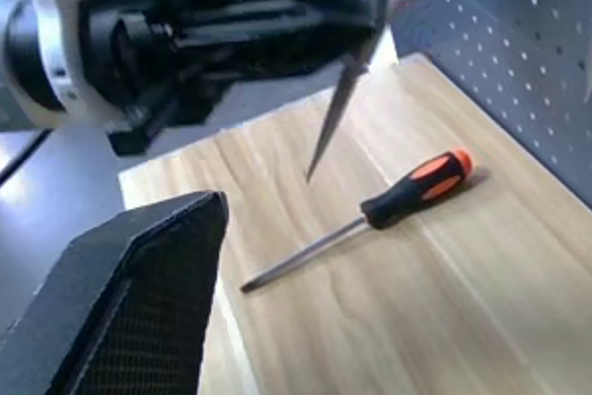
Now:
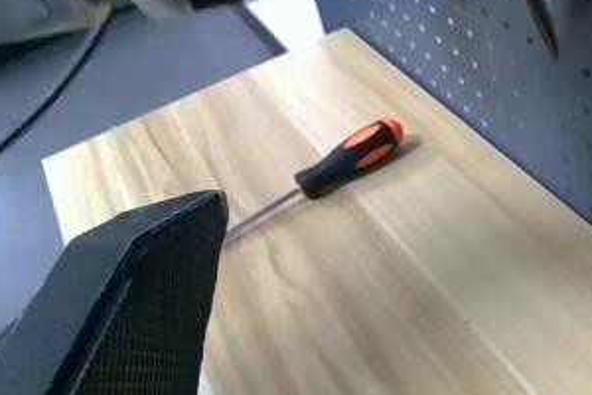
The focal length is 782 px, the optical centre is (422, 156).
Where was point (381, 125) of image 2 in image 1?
[450, 157]
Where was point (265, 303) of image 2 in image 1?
[324, 332]
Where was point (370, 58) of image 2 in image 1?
[442, 85]
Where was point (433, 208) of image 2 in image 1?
[498, 245]
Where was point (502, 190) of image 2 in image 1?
[569, 231]
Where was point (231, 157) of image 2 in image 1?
[301, 182]
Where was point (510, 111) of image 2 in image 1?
[581, 150]
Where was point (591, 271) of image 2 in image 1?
out of view
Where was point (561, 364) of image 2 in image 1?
out of view
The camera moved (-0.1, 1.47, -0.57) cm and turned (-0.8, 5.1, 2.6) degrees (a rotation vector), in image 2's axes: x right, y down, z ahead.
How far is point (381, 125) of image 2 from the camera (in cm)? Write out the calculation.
Same point in image 1: (450, 157)
Lens distortion: small
With the camera's turn undone = (450, 157) rotated by (0.8, -5.1, -2.6) degrees = (380, 146)
Disparity in y = 146 - 125 = 21 px
Pixels from centre = 146 - 156 = -10 px
Depth = (focal length * move down - pixels from centre * move ahead) / disparity = (782 * 1.47 - (-10) * (-0.57)) / 21 = (1149.54 - 5.7) / 21 = 1143.84 / 21 = 54.5 cm
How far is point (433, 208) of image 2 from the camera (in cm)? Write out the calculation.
Same point in image 1: (498, 245)
Lens distortion: small
With the camera's turn undone = (498, 245) rotated by (0.8, -5.1, -2.6) degrees = (432, 232)
Disparity in y = 232 - 208 = 24 px
Pixels from centre = 232 - 156 = 76 px
Depth = (focal length * move down - pixels from centre * move ahead) / disparity = (782 * 1.47 - 76 * (-0.57)) / 24 = (1149.54 - (-43.32)) / 24 = 1192.86 / 24 = 49.7 cm
